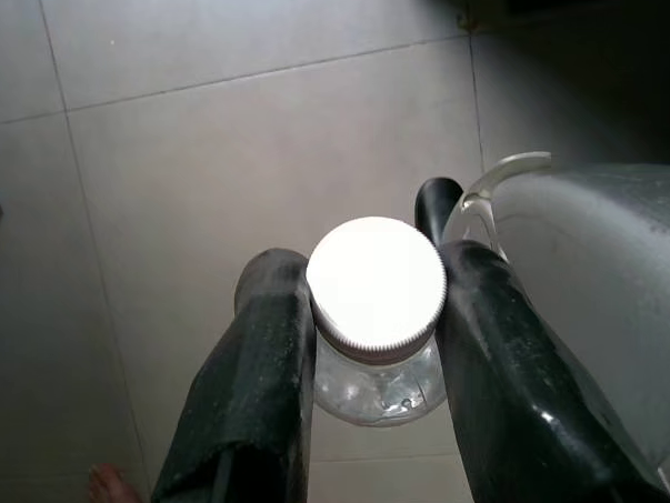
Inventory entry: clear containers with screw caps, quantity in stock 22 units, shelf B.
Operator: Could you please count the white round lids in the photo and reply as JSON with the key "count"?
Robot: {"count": 1}
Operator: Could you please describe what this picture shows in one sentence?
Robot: Black gripper fingers hold a clear container with a white ridged lid above a grey tiled floor, with a greyish rounded object at the right and part of a bare foot at the lower left.
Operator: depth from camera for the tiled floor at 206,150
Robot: About 64.9 centimetres.
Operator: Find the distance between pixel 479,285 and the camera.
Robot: About 7.7 centimetres.
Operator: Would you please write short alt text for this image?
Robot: A black gripper holding a clear, white-capped container over a tiled floor.
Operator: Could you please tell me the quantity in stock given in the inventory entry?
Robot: 22 units
